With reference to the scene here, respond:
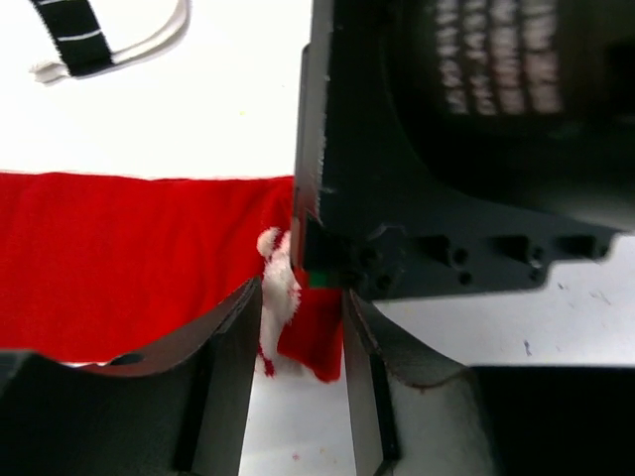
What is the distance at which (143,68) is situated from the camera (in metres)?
0.175

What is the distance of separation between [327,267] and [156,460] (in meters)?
0.043

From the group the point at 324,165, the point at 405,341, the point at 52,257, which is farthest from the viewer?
the point at 52,257

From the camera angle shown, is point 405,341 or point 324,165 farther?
point 405,341

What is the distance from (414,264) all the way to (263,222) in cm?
9.6

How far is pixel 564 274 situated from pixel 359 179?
16.4cm

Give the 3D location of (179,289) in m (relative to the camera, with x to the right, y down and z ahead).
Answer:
(-0.057, 0.020, 0.163)

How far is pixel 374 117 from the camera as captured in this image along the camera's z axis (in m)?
0.061

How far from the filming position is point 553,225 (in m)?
0.081

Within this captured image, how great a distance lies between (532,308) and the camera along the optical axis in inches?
7.09

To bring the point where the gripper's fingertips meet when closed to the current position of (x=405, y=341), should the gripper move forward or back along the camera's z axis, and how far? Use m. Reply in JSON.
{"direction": "back", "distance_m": 0.064}

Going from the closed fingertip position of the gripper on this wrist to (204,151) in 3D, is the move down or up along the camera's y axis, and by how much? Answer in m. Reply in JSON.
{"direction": "up", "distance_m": 0.058}

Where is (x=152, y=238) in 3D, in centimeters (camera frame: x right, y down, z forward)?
(-6.9, -0.1, 16.4)

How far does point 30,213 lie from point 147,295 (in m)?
0.060

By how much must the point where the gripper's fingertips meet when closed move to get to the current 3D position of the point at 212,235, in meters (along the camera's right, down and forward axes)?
(-0.038, -0.020, 0.015)

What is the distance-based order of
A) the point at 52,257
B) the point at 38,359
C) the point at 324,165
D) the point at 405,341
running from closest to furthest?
the point at 38,359, the point at 324,165, the point at 405,341, the point at 52,257

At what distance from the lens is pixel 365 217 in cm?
6.6

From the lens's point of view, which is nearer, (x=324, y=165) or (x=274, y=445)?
(x=324, y=165)

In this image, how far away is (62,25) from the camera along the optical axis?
16.2cm

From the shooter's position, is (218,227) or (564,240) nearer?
(564,240)

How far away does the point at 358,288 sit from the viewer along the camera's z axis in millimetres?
76

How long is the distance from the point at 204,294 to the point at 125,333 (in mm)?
39

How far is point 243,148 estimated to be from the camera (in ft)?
0.575

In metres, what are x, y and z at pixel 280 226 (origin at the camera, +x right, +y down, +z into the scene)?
(-0.015, -0.006, 0.163)

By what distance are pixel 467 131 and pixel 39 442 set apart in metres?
0.060

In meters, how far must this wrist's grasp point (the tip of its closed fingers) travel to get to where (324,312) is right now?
0.016

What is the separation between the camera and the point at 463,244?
75 millimetres
